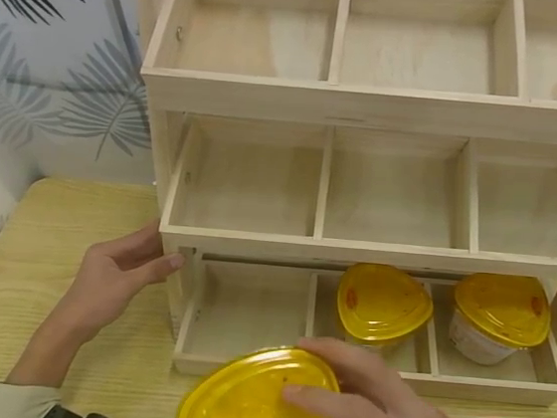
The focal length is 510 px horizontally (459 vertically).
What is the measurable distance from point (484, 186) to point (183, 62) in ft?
0.971

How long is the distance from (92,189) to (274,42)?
44.3 centimetres

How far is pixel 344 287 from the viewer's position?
513mm

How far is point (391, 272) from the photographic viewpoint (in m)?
0.507

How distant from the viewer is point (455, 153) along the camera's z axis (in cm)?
48.6

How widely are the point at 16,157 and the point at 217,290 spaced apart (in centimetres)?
34.6

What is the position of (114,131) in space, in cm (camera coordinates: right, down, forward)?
(-20.5, -10.8, 66.4)

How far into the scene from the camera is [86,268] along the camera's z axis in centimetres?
50.1

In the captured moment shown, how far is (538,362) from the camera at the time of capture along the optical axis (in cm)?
54.6

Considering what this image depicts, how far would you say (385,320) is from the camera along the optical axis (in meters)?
0.487

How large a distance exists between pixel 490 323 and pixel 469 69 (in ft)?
0.870

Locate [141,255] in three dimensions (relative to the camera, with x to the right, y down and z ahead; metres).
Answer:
(-0.135, 0.051, 0.525)

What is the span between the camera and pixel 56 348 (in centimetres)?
45.7

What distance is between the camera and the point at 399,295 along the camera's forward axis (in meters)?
0.494

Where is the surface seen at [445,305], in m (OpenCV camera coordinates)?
(0.192, 0.123, 0.577)

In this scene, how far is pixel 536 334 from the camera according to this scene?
18.56 inches
